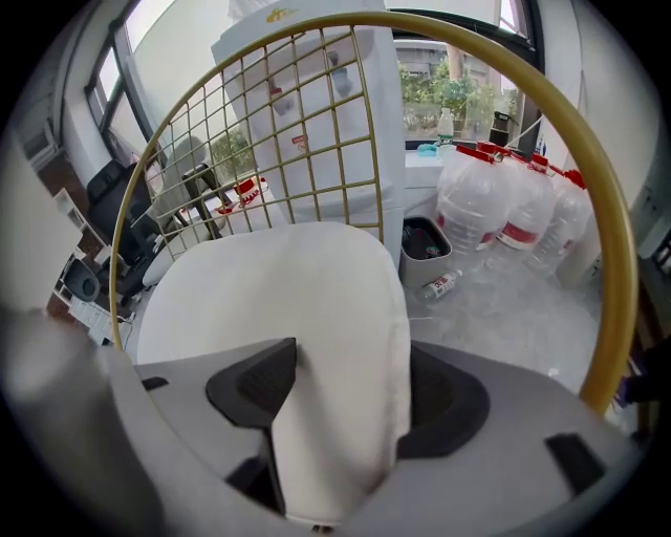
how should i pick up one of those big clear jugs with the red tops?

grab it up near the neck or by a handle if it has one, and don't squeeze the thin plastic sides too hard.

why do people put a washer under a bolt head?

it spreads the clamping load over a wider area and helps protect the surface underneath.

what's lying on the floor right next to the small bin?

a clear plastic bottle is lying on the floor beside the bin.

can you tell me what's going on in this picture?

it's a fisheye view from a gripper over a white padded seat with a gold metal frame, in a bright room with windows and a water dispenser or similar white appliance behind it.

how far away is the small bin located at (x=426, y=242) from the camera in this shot
No need to be exact.

61 cm

